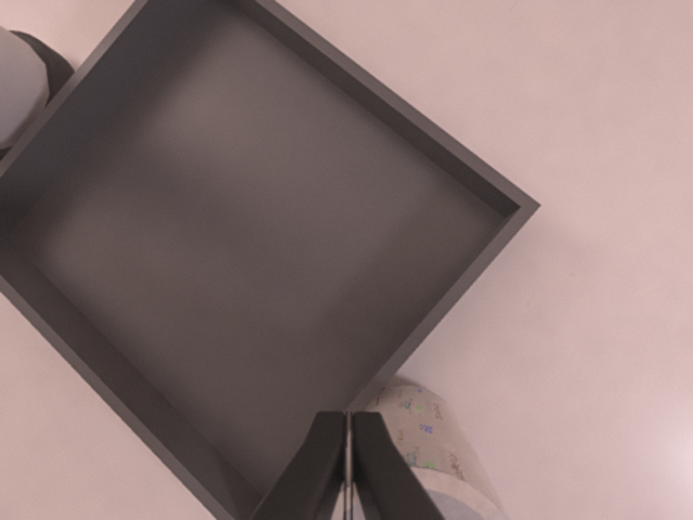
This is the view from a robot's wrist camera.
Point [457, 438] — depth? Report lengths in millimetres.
166 millimetres.
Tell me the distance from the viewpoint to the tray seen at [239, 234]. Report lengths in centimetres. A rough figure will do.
26 centimetres.
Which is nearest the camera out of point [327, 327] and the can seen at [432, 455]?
The can seen at [432, 455].
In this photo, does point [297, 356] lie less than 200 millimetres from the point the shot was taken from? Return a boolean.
False
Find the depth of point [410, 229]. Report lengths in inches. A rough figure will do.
10 inches.
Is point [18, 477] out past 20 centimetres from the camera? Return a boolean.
True
